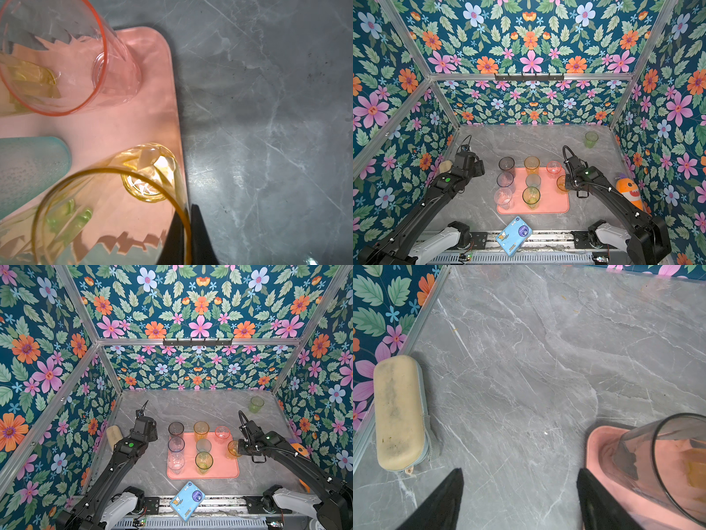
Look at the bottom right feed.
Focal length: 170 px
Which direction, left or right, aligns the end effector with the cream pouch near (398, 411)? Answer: Left.
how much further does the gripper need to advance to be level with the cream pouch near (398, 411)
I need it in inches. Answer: 6 in.
